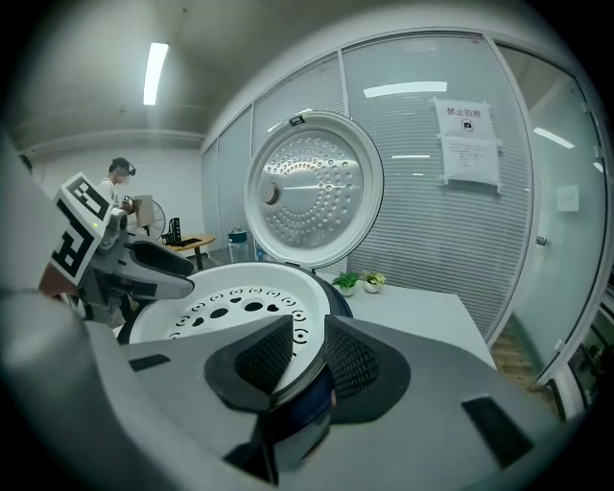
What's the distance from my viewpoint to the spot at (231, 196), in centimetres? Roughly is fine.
It's about 183 centimetres away.
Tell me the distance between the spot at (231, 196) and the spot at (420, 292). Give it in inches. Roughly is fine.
I'd say 86 inches.
